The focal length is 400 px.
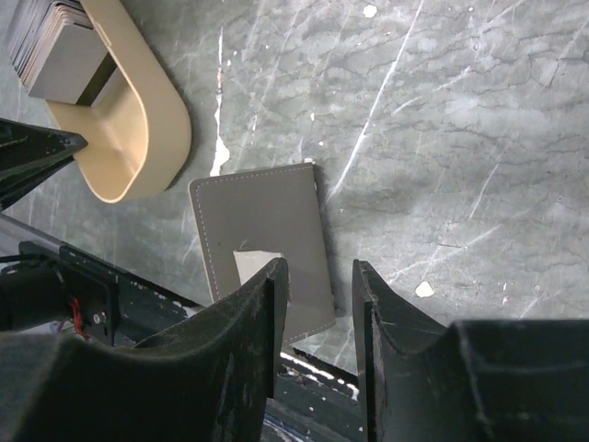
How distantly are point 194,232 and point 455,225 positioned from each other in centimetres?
21.4

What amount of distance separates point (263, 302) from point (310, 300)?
0.140 m

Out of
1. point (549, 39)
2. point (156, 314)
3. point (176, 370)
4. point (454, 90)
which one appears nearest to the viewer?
point (176, 370)

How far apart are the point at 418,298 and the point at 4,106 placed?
54.6 centimetres

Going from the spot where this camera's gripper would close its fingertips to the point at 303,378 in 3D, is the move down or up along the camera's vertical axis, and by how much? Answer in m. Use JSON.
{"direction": "down", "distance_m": 0.097}

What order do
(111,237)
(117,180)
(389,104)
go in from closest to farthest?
(389,104) < (117,180) < (111,237)

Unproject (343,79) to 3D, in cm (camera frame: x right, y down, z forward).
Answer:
(3.0, -8.4, 23.4)

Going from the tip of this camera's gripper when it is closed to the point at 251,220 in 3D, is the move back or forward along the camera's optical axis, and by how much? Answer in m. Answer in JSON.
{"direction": "forward", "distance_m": 0.076}

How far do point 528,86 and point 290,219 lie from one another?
141 millimetres

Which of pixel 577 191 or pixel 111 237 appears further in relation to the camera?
pixel 111 237

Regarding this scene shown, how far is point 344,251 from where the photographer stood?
0.253 m

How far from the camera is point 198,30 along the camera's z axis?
0.985ft

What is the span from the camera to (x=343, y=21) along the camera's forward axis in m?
0.229

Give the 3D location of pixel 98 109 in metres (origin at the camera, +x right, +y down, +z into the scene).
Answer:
(-0.177, -0.102, 0.380)

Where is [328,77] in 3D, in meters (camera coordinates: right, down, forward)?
(0.021, -0.087, 0.241)

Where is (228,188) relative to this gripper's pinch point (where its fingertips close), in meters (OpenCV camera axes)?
(-0.044, -0.035, 0.069)

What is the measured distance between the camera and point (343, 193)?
246 mm

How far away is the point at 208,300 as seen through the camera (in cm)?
34.2

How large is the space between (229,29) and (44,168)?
0.182 meters

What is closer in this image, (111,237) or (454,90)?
(454,90)

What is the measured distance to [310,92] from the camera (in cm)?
25.0

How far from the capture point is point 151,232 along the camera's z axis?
37.6cm

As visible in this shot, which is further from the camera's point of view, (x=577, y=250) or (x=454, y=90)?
(x=454, y=90)

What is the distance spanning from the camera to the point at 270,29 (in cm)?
26.1

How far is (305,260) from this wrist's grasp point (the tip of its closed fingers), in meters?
0.093

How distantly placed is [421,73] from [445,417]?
201 mm

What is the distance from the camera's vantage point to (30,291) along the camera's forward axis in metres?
0.432
